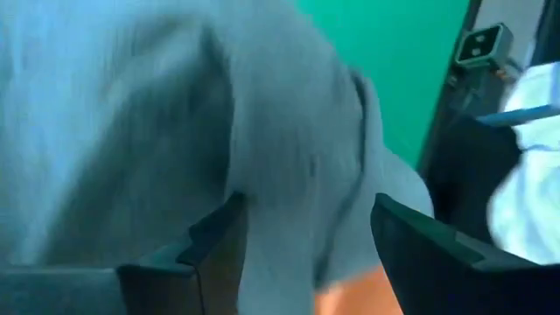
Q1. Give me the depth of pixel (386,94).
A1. 31.5 centimetres

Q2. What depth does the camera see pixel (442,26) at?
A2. 34.6 centimetres

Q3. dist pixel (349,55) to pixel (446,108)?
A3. 15.1 centimetres

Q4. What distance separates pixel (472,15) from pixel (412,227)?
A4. 41.3 centimetres

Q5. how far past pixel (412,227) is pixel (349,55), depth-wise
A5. 21.7 centimetres

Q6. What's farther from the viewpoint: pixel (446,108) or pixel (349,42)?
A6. Pixel (446,108)

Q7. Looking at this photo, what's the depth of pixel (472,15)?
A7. 36.4 centimetres

